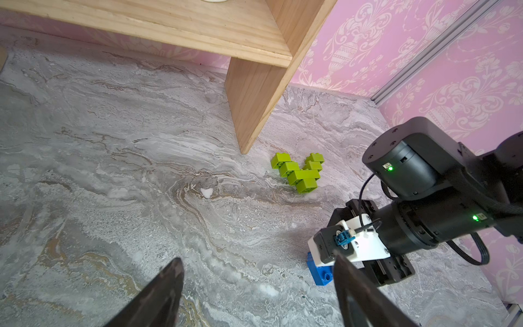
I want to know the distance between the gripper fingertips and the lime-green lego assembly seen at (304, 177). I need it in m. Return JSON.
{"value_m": 0.307}

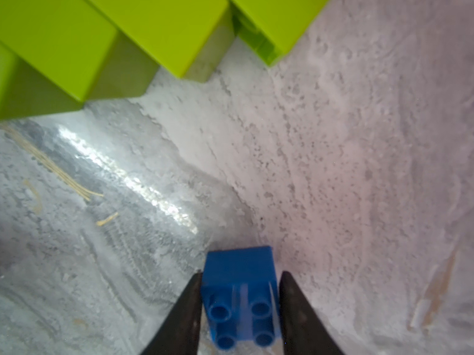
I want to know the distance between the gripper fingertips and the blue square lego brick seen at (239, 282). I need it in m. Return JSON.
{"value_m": 0.014}

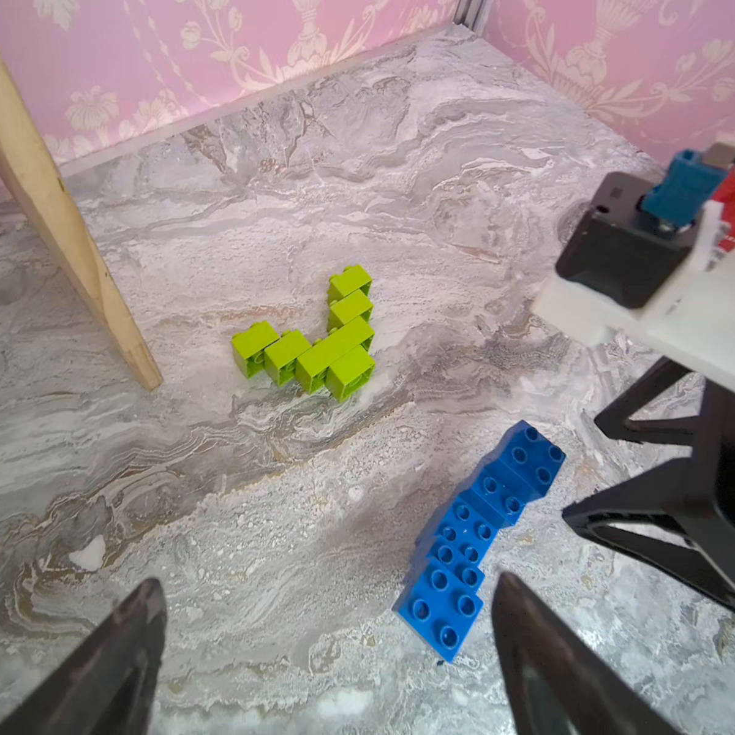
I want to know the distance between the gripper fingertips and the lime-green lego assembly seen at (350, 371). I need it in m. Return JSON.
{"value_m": 0.219}

